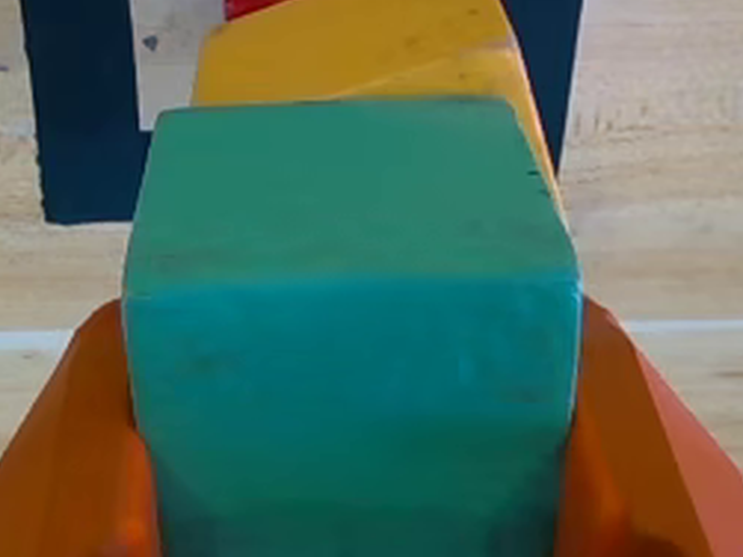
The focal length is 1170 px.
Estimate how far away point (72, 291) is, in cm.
24.5
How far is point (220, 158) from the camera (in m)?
0.120
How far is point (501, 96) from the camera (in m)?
0.139
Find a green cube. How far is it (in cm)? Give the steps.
Position in the image: (350, 274)
Edge pixels: (132, 359), (579, 346)
Size in pixels = sqrt((579 - 132)^2 + (359 - 346)^2) = 447 px
Physical size ≈ 4.0 cm
Distance = focal length * physical size / size in pixels = 1170 * 4.0 / 447 = 10.5 cm
